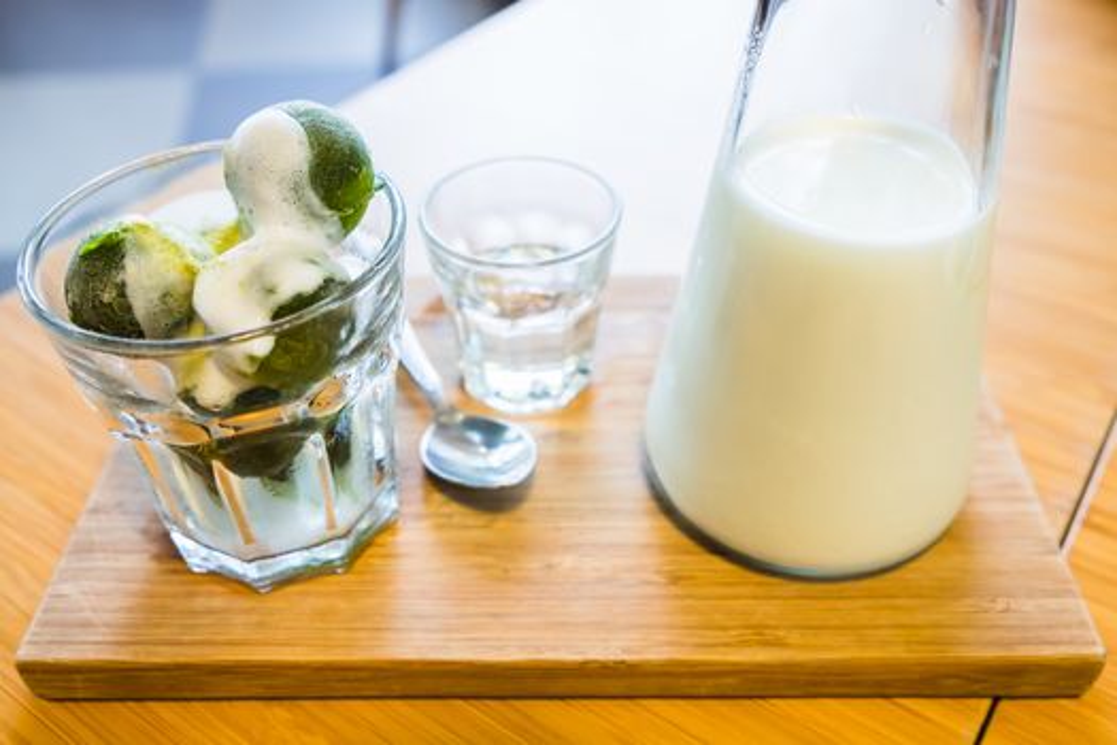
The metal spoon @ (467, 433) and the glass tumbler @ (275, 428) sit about 3.0 inches from each other.
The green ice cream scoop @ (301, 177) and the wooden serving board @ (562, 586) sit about 4.8 inches from each other.
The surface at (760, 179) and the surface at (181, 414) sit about 5.7 inches from each other.
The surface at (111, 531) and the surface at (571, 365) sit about 5.5 inches from each other.
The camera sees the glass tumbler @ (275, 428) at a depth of 15.8 inches.
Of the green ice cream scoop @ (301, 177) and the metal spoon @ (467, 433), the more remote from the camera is the metal spoon.
